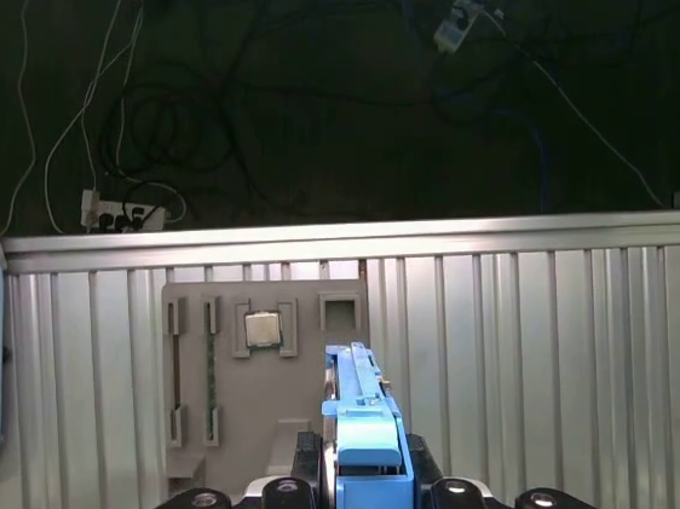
- distance the disk at (367, 498) and the flat grey plastic fixture plate at (252, 408)
I need it in cm. Reply in plain English.
- Going straight from the disk at (367, 498) to the flat grey plastic fixture plate at (252, 408) covers 38 cm.
- distance the spot at pixel (321, 210) and the spot at pixel (4, 48)
I need it in cm. Reply in plain English.
- Going straight from the spot at pixel (321, 210) to the spot at pixel (4, 48) covers 97 cm.
- distance the spot at pixel (537, 109) and the spot at pixel (252, 206)
I need it in cm. Reply in plain English.
- Going straight from the spot at pixel (537, 109) to the spot at pixel (252, 206) covers 84 cm.
- distance the spot at pixel (180, 138) and the spot at pixel (332, 490)
I need it in cm. Reply in plain English.
- Going straight from the spot at pixel (180, 138) to the spot at pixel (332, 490) covers 130 cm.
- distance camera the spot at pixel (321, 210)
I need it in cm. Reply in plain English.
- The spot at pixel (321, 210) appears at a camera distance of 131 cm.
- Is the disk at (367, 498) nearer to the camera than the flat grey plastic fixture plate at (252, 408), or the other way round? Reply in plain English.
- Comparing how far the flat grey plastic fixture plate at (252, 408) and the disk at (367, 498) are from the camera, the nearer is the disk.
- I'd like the distance from the camera to the spot at pixel (252, 206). I need it in cm. Reply in plain English.
- Along the camera's viewing axis, the spot at pixel (252, 206) is 130 cm out.
- For this image, is the camera closer to the spot at pixel (4, 48) or not, when compared with the spot at pixel (523, 428)? Reply YES or NO.
- NO
